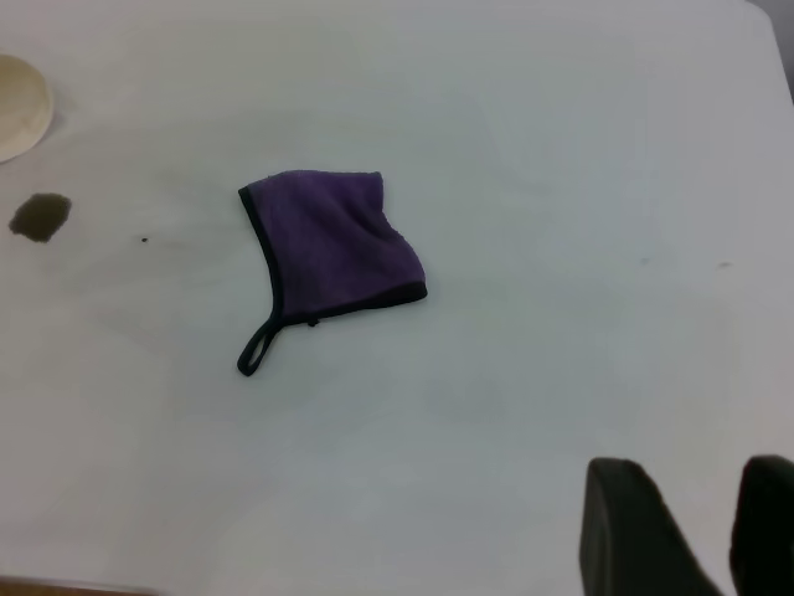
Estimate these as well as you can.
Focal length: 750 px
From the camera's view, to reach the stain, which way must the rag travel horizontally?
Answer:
Left.
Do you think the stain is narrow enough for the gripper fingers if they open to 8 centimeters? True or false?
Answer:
True.
